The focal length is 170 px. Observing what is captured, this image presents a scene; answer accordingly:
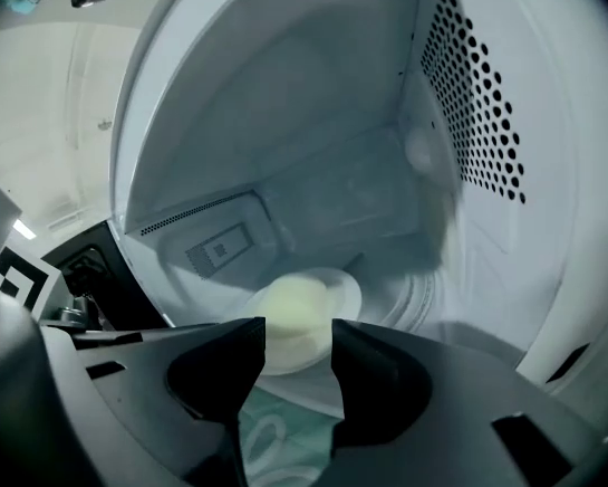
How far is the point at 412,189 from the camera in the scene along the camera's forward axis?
225 millimetres

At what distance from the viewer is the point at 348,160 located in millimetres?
254

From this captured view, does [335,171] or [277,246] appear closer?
[335,171]

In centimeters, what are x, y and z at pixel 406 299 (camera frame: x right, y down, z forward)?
(9.9, 5.5, 14.5)

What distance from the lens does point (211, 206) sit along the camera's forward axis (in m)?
0.25

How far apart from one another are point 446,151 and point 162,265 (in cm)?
29.0

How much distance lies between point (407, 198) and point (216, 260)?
12.97 inches

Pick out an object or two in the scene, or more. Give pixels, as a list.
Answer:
- plate (346, 288)

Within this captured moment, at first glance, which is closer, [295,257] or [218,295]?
[218,295]

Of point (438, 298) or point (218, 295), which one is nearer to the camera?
point (438, 298)

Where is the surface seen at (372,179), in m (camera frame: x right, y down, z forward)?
(0.111, -0.104, 0.253)

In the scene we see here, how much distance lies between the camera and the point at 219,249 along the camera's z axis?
277 mm

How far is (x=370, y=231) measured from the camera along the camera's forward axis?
0.946 ft

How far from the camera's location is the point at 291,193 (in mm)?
328

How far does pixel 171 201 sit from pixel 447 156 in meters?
0.26

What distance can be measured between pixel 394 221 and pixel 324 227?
0.13 metres

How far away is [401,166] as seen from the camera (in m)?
0.22

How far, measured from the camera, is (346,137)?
0.23 m
